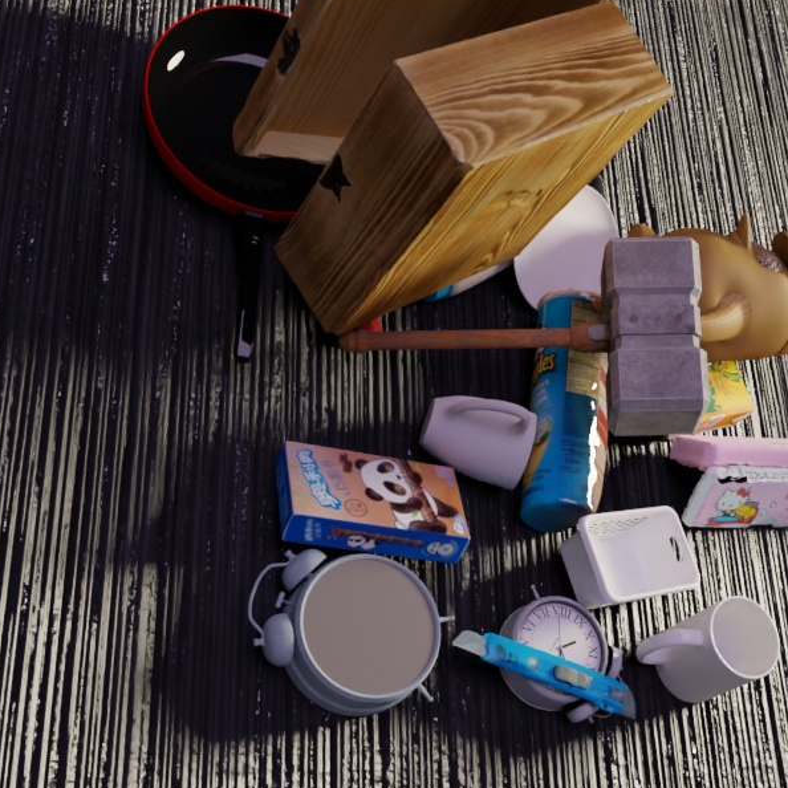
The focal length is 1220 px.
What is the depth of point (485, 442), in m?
1.023
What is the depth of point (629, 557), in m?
1.069
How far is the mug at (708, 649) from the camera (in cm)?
107.9
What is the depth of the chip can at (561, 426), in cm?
113.6
